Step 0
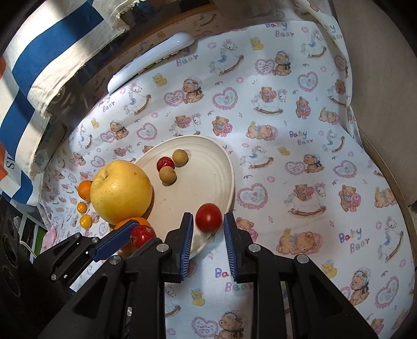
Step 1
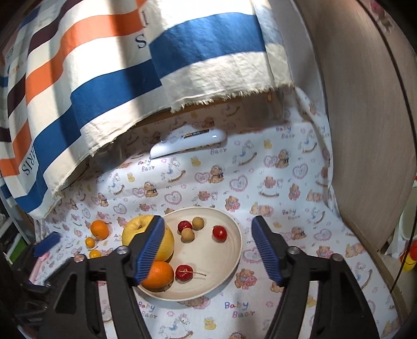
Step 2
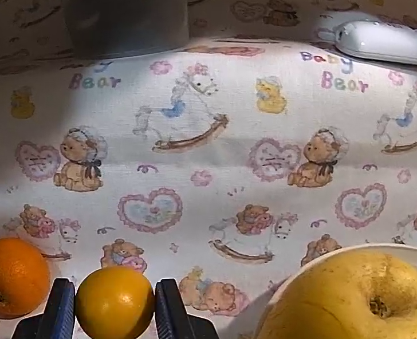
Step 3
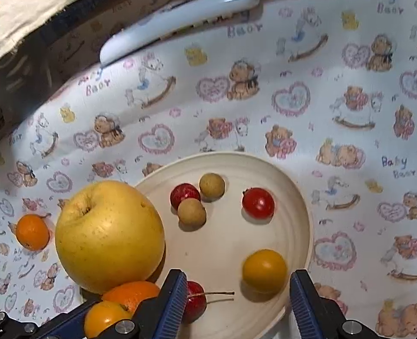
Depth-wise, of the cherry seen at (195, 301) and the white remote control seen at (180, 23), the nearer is the cherry.
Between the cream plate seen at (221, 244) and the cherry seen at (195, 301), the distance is 5.5 cm.
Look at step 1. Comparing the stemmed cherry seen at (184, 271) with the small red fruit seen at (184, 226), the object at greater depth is the small red fruit.
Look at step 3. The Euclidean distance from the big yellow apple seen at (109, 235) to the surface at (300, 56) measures 19.9 cm.
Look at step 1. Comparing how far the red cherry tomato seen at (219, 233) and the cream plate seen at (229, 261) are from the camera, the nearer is the cream plate.
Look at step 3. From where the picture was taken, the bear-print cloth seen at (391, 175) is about 21.8 cm away.
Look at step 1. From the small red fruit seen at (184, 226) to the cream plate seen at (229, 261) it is 11.0 cm.
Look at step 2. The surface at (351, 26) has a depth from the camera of 18.2 cm.
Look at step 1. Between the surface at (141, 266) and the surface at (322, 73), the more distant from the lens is the surface at (322, 73).
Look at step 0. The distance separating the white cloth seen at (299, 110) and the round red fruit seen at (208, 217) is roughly 20.2 cm.
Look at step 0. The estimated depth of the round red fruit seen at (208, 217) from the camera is 12.7 cm.
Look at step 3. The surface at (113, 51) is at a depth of 20.3 cm.
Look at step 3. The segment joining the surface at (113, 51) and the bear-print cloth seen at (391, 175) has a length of 28.1 cm.
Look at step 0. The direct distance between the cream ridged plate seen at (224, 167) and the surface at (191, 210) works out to 6.4 cm.
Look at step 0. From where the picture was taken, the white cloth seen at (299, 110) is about 19.6 cm away.
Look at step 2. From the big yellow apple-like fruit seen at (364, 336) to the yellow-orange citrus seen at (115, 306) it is 8.3 cm.
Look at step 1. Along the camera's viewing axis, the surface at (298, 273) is 5.2 cm out.
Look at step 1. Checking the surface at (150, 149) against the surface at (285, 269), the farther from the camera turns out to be the surface at (150, 149).
